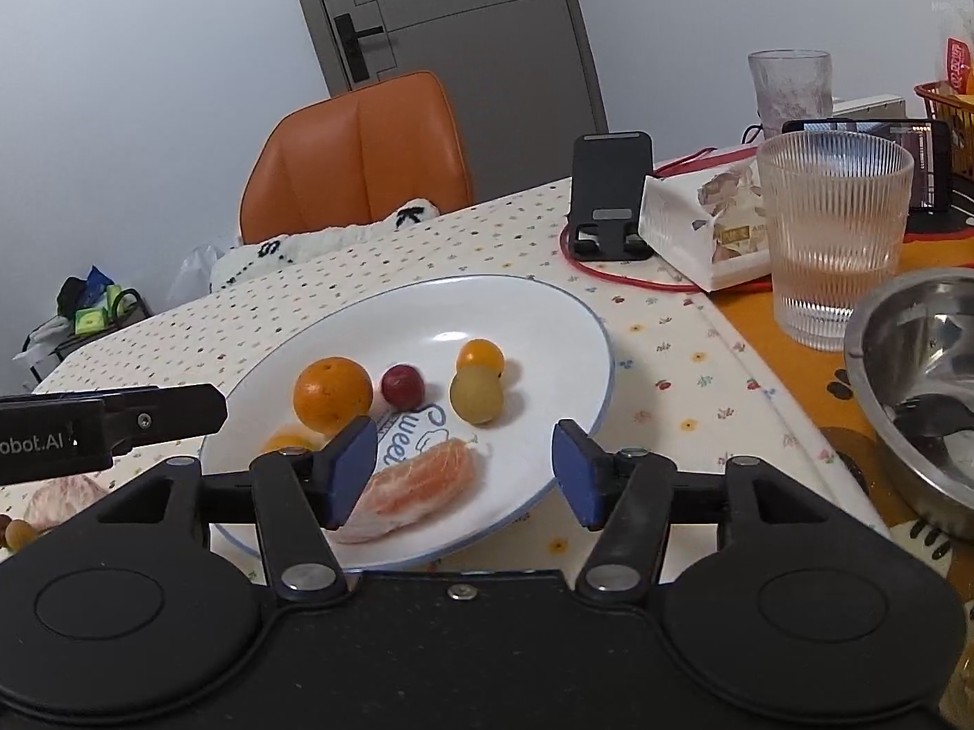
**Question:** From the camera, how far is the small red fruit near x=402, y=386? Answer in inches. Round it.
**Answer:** 10 inches

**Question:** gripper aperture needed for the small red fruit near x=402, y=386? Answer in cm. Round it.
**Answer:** 2 centimetres

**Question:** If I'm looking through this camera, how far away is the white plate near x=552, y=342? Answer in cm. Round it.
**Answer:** 26 centimetres

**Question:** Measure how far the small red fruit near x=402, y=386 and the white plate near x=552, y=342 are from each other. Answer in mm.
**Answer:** 80 millimetres

